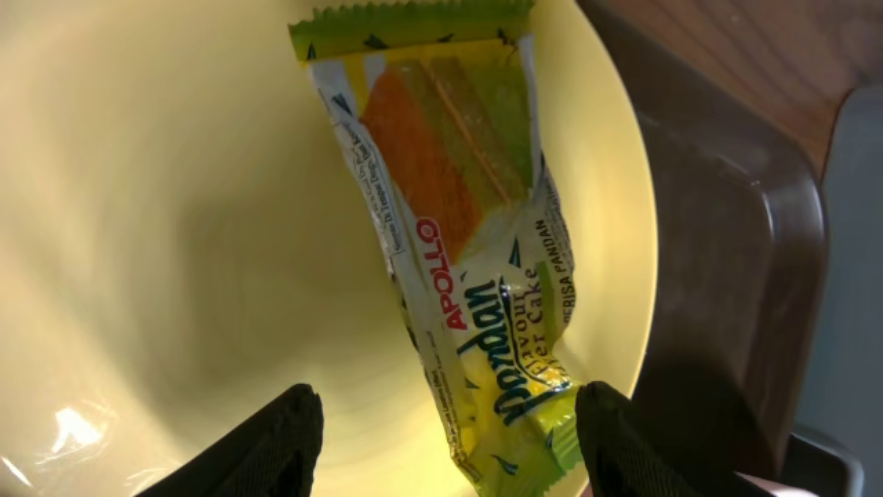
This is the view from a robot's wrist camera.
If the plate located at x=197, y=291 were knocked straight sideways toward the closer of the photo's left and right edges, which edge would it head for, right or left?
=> Left
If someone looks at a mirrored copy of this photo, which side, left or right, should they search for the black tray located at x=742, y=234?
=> Left
